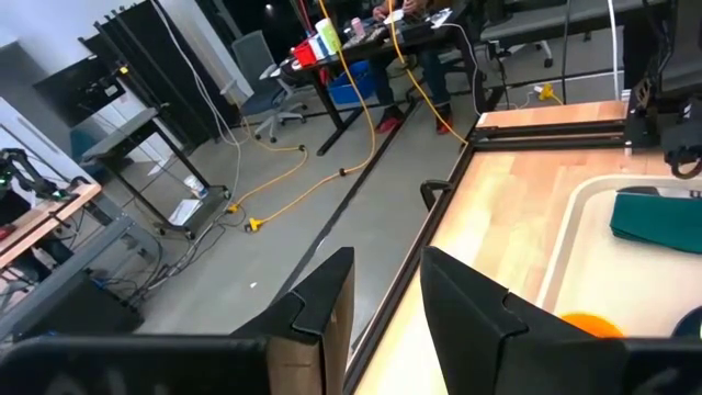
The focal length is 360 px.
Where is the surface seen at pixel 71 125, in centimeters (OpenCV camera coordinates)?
(-203.5, -54.5, 252.6)

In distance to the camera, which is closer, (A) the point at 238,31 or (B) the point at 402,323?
(B) the point at 402,323

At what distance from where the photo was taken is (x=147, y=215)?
3.434 metres

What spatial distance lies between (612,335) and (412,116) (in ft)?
9.266

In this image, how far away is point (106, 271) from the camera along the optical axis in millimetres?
2805

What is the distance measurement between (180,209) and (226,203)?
436mm

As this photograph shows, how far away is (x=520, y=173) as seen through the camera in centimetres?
77.1

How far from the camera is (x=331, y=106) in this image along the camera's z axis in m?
3.339

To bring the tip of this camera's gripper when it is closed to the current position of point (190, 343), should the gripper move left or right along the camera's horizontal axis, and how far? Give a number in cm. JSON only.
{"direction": "left", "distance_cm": 2.6}

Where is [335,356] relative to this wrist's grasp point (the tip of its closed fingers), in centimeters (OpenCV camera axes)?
(-1.4, 1.0, -4.3)

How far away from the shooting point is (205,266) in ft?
8.980

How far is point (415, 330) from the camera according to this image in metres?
0.601

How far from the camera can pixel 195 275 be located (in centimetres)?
270.6

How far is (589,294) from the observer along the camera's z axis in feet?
1.700

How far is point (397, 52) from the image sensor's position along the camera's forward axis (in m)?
2.122

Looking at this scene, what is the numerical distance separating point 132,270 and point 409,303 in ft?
10.449

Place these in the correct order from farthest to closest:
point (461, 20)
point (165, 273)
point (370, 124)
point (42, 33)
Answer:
point (42, 33)
point (370, 124)
point (165, 273)
point (461, 20)

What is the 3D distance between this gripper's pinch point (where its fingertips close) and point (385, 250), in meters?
1.936

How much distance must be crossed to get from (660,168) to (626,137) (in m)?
0.090

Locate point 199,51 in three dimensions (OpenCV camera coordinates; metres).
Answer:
(-1.994, -1.929, 4.523)

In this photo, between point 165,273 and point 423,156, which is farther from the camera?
point 165,273

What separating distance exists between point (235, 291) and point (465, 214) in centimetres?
198.4

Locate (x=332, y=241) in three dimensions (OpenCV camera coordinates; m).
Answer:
(-0.137, 0.261, 2.283)

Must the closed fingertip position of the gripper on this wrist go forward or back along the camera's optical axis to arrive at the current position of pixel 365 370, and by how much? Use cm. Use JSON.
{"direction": "forward", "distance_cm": 47.6}

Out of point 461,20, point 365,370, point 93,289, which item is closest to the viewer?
point 365,370

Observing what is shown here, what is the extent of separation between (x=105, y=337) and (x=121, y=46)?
204.35 inches

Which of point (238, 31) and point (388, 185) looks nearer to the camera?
point (388, 185)
